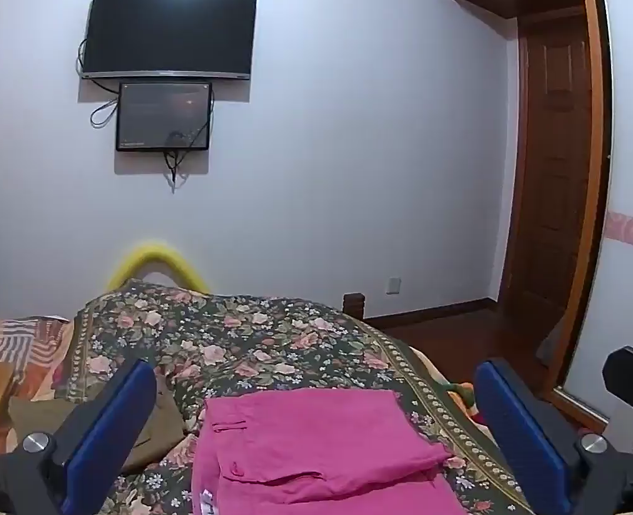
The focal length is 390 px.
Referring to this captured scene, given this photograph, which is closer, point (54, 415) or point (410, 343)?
point (54, 415)

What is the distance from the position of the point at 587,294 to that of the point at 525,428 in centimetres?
155.0

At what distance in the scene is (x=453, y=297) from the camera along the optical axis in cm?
243.0

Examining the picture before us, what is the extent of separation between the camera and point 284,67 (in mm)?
1629

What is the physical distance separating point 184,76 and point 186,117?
18.1 cm

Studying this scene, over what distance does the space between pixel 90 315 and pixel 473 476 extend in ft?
2.953

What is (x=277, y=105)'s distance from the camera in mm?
1670

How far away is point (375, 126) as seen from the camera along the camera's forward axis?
1.889 m

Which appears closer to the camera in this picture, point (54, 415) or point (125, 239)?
point (54, 415)

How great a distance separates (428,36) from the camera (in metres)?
1.871

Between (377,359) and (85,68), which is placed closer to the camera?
(377,359)

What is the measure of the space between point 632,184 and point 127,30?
2.074m

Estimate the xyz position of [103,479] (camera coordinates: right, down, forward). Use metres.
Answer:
(-0.055, 0.057, 0.075)

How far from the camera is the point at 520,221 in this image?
2.258m

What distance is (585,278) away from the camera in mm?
1223

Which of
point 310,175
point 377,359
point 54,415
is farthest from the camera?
point 310,175

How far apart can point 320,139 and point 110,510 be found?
170.6cm

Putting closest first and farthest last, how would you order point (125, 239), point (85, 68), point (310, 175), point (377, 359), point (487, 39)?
1. point (377, 359)
2. point (85, 68)
3. point (125, 239)
4. point (310, 175)
5. point (487, 39)

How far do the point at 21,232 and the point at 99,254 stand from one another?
404 mm

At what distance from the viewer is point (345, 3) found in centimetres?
164.5

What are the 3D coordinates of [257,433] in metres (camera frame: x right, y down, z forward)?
(-0.084, 0.253, 0.507)

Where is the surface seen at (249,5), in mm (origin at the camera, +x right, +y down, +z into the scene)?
(-297, -1114, 1424)

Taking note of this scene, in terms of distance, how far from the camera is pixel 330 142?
1817 mm
